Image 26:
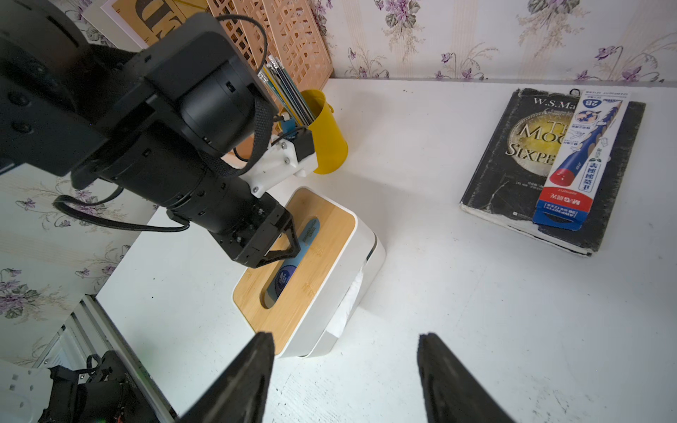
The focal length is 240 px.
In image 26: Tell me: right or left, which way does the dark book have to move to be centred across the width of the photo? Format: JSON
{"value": "left"}

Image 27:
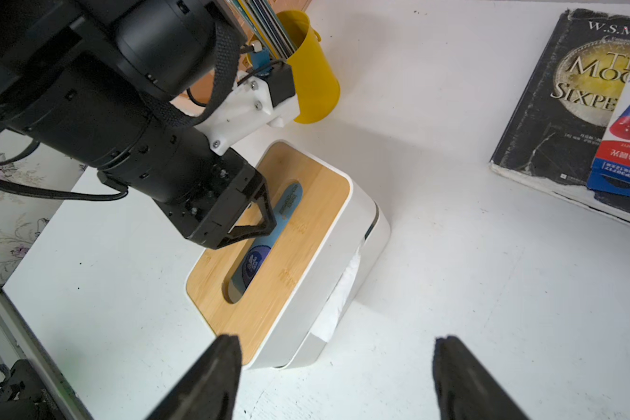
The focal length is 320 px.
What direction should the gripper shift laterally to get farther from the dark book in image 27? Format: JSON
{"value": "left"}

